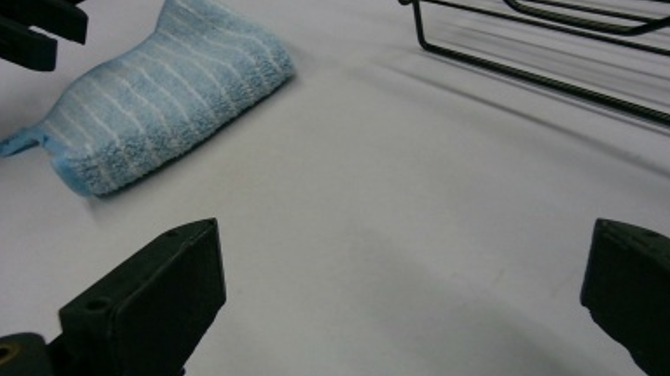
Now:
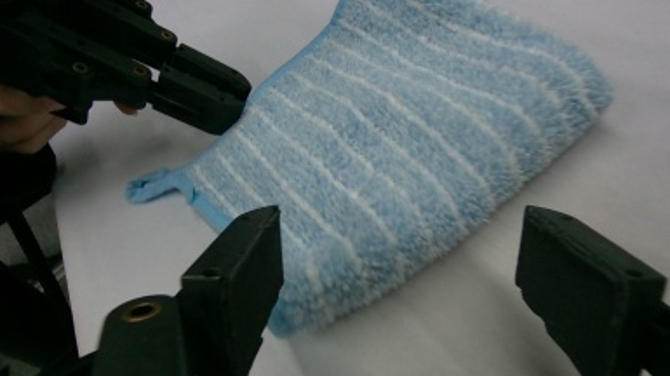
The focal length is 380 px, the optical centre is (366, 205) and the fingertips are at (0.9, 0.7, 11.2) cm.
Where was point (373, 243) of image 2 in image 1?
[129, 132]
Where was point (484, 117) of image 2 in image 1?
[211, 71]
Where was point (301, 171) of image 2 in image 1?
[103, 106]
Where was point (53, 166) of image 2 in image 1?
out of view
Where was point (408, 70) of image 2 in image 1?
[190, 54]
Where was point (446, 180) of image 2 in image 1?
[185, 104]
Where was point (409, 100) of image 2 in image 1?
[177, 66]
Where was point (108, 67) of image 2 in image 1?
out of view
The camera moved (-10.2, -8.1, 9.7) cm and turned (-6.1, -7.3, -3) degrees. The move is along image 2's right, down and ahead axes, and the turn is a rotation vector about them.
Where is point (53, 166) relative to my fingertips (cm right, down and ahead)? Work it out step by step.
Match in image 1: out of view, so can't triangulate
Estimated depth ~ 24.1 cm
Right of the camera ~ -20.1 cm
Down from the camera ~ -2.5 cm
Offset = (right, down, depth) - fingertips = (-20.1, -2.5, 24.1) - (0.9, 0.7, 11.2) = (-21.0, -3.2, 12.9) cm
Between the fingers? no
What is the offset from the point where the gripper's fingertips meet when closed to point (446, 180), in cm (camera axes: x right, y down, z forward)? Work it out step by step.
Match in image 1: (185, 104)
Lens distortion: small
Without the rotation = (185, 104) rotated by (6.1, 7.3, 3) degrees = (243, 57)
Disparity in x = 243 - 446 = -203 px
Pixels from centre = 243 - 366 = -123 px
Depth = (focal length * move right - pixels from centre * move ahead) / disparity = (380 * (-10.2) - (-123) * 9.7) / (-203) = (-3876 - (-1193.1)) / (-203) = -2682.9 / (-203) = 13.2 cm
Right of the camera = (x - centre x) * depth / focal length = (446 - 366) * 13.2 / 380 = 2.8 cm
Down from the camera = (y - centre y) * depth / focal length = (180 - 205) * 13.2 / 380 = -0.9 cm
Offset = (right, down, depth) - fingertips = (2.8, -0.9, 13.2) - (0.9, 0.7, 11.2) = (1.9, -1.6, 2.0) cm
Between the fingers? no
